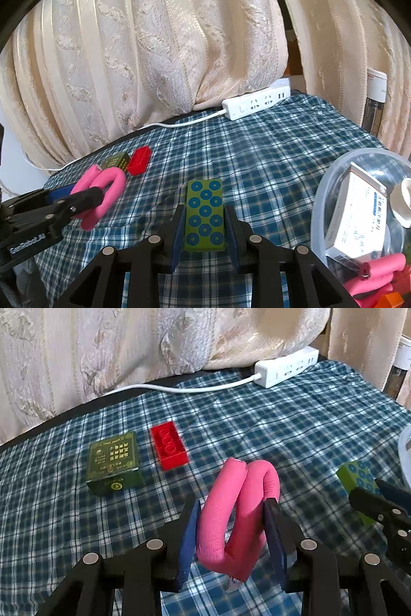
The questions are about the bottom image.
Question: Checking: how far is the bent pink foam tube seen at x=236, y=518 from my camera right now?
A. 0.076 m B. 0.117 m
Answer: B.

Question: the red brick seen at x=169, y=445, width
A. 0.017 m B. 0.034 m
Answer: B.

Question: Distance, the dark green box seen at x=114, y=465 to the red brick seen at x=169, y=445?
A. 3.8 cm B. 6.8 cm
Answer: B.

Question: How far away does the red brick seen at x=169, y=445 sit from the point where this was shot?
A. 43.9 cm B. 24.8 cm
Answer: B.

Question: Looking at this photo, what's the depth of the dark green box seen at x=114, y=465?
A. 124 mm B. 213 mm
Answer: B.

